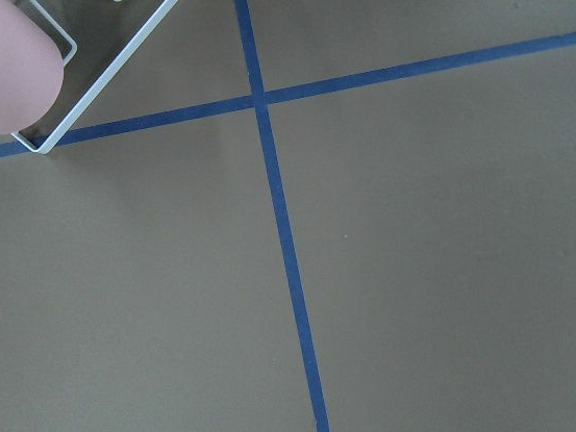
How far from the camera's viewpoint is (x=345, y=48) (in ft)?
1.22

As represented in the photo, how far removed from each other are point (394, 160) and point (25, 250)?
29.2 cm

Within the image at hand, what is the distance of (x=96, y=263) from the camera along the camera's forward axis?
369 millimetres

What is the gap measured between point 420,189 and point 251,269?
0.469 ft

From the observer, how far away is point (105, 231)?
14.51 inches

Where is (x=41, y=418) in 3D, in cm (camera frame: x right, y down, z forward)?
(-19.2, 15.8, 36.9)

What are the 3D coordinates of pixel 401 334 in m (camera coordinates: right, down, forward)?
(0.087, 0.092, 0.377)

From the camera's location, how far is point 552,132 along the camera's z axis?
0.38m

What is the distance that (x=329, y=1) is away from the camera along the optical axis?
14.61 inches

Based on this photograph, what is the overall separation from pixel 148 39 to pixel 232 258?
0.590ft

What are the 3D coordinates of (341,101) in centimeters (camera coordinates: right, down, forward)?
(4.0, -8.8, 37.2)

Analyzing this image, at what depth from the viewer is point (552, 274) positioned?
1.244 feet

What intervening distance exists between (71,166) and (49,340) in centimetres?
13.6

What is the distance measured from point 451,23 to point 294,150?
154 millimetres

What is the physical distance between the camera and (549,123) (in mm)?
377

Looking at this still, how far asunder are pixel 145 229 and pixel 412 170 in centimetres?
21.0

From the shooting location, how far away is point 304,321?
1.228ft

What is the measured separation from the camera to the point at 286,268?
0.37 m
